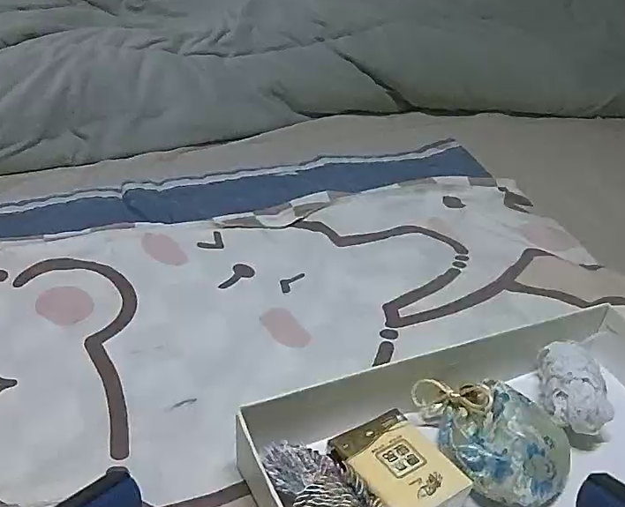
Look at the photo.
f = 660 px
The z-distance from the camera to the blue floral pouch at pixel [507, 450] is thirty-eight centimetres.
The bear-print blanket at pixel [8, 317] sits forty-five centimetres from the camera.
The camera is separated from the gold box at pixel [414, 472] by thirty-six centimetres.
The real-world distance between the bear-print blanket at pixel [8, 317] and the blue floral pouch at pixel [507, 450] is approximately thirty-six centimetres.
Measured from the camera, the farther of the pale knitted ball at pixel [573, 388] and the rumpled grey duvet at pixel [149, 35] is the rumpled grey duvet.
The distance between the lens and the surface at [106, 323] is forty-seven centimetres.
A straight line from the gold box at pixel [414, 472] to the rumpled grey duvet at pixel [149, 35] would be sixty-one centimetres long.
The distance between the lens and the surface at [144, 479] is thirty-six centimetres.
